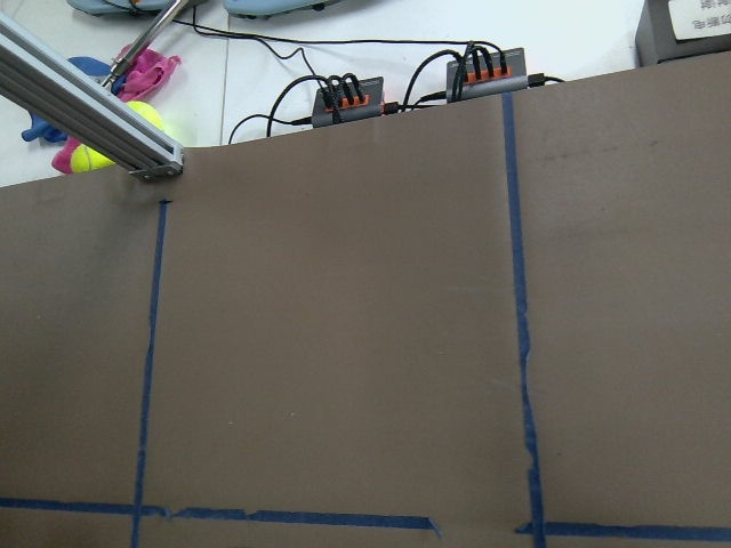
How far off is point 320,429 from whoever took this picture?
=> about 50.8 cm
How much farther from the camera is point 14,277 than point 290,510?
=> about 18.2 cm
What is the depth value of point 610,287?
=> about 45.9 cm
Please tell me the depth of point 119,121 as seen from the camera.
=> about 53.3 cm
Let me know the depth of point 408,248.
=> about 52.4 cm
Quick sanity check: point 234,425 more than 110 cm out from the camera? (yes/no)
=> no
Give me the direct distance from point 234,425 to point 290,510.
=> about 10.1 cm
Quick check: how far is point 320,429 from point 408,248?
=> about 19.6 cm
